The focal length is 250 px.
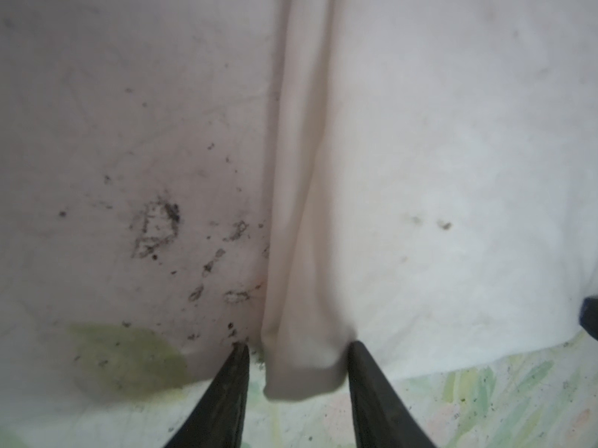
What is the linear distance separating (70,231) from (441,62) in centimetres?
11.5

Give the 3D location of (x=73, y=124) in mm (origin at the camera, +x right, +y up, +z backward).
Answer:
(-57, 23, -63)

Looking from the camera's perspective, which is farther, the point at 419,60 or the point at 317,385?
the point at 317,385

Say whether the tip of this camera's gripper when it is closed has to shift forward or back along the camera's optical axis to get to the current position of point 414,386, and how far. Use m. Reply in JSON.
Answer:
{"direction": "forward", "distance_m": 0.046}

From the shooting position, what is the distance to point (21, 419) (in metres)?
0.079

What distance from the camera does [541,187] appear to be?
10.0cm

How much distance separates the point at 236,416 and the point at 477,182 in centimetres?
10.1

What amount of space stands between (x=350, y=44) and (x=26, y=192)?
0.094 meters

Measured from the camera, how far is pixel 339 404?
126 millimetres

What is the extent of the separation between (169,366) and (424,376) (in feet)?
0.427

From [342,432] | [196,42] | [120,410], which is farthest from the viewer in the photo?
[342,432]

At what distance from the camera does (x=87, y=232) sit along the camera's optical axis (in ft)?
0.231

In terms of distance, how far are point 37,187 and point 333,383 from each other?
0.111 meters

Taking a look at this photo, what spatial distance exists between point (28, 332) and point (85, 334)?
0.013 metres

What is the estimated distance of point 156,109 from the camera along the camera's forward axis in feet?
0.222

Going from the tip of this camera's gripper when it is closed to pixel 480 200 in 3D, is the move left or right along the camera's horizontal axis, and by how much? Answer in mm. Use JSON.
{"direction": "right", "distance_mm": 66}

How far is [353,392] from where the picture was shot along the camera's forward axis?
9.4 centimetres

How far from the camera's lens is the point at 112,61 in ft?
0.203

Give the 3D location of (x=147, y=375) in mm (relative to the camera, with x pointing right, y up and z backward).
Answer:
(-52, -49, -88)

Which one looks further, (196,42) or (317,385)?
(317,385)

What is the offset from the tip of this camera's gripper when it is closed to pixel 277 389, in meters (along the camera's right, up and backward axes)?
(-0.008, -0.012, -0.004)

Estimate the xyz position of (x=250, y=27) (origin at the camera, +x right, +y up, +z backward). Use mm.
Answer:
(-14, 51, -69)

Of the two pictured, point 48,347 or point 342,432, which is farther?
point 342,432

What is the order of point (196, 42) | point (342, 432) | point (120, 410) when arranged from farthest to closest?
point (342, 432), point (120, 410), point (196, 42)

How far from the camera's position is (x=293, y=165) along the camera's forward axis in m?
0.082

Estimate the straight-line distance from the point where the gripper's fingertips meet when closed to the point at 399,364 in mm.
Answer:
60

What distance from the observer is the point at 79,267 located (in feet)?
0.237
